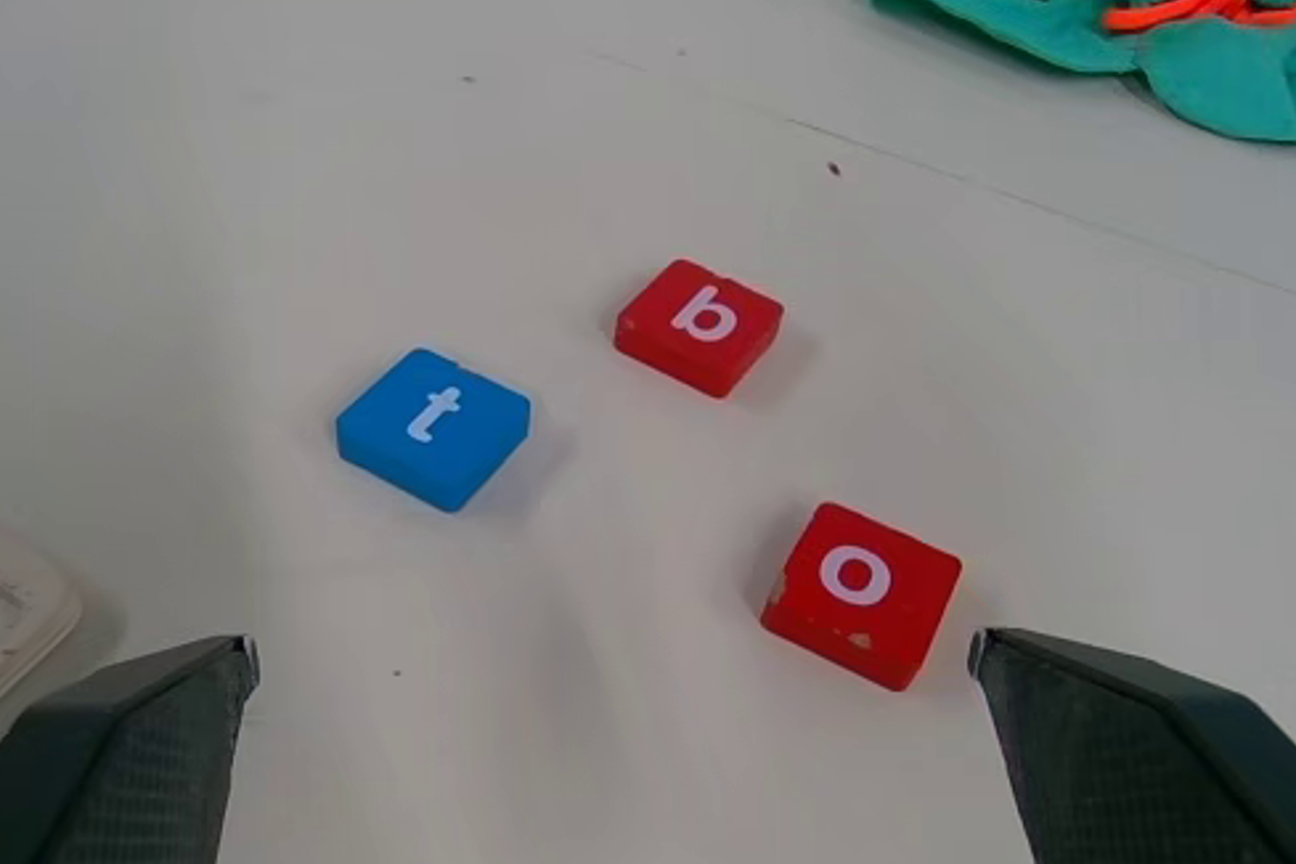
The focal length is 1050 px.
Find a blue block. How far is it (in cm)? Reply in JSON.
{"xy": [433, 428], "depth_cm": 22.6}
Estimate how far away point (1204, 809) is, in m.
0.069
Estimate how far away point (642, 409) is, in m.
0.248
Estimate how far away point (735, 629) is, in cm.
21.2
